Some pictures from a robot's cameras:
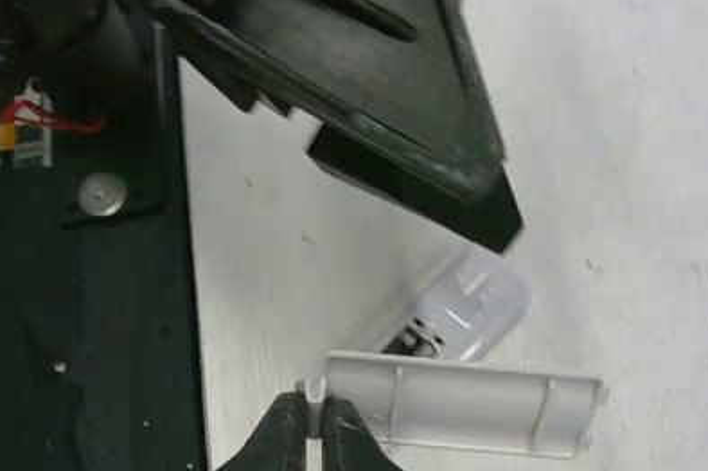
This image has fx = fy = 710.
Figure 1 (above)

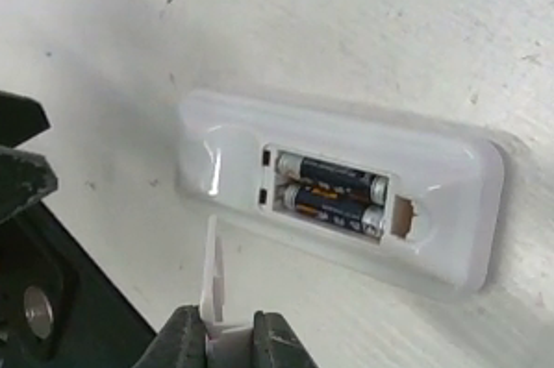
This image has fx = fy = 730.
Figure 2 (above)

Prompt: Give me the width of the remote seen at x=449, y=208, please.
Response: 4.7 centimeters

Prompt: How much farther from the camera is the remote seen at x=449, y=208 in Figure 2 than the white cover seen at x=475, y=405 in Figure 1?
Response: 6.1 centimeters

